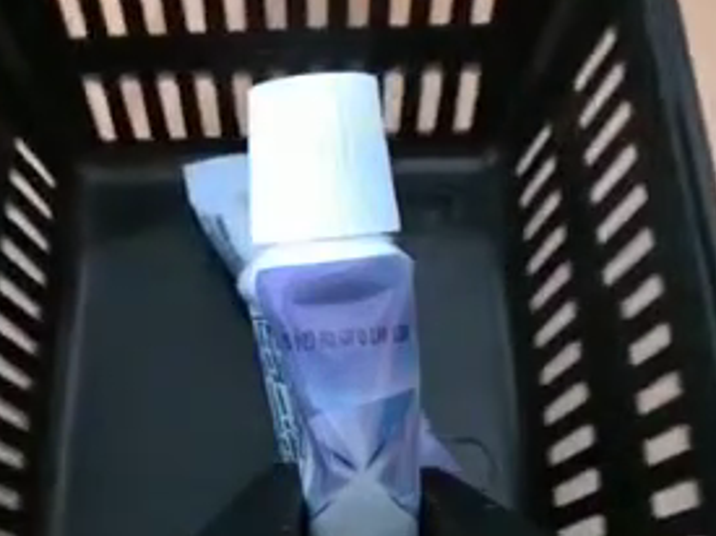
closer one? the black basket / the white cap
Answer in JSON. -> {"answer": "white cap"}
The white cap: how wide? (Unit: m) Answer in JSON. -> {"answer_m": 0.015}
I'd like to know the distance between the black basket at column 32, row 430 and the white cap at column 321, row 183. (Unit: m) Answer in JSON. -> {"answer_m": 0.079}
